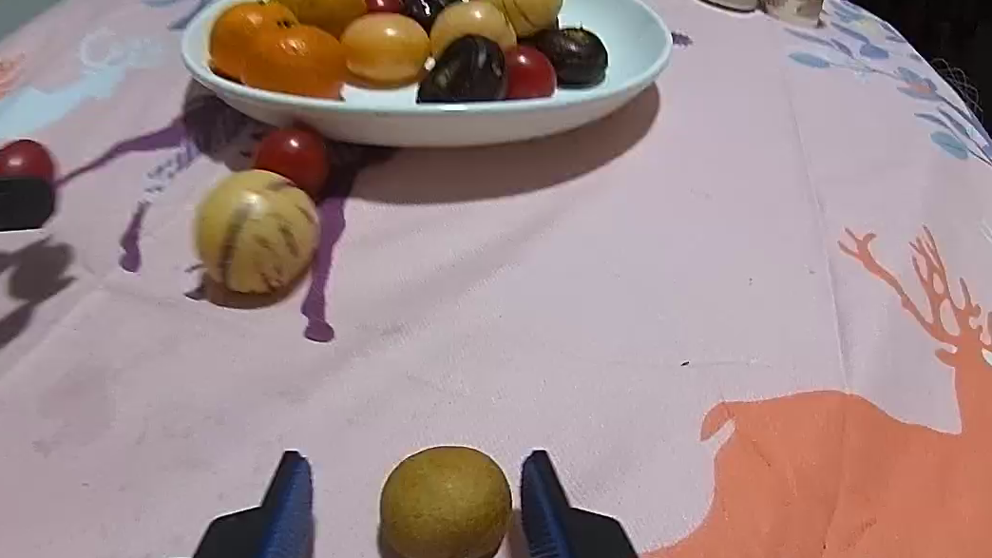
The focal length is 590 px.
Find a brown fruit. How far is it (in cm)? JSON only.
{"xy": [445, 509], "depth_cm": 11.4}
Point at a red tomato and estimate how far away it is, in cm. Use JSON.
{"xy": [293, 157], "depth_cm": 20.4}
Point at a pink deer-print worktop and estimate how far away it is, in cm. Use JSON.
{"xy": [603, 290], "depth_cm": 18.4}
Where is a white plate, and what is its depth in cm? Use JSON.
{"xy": [613, 90], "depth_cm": 20.6}
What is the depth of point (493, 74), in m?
0.211
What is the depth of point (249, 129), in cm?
26.1
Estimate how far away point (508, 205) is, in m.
0.216
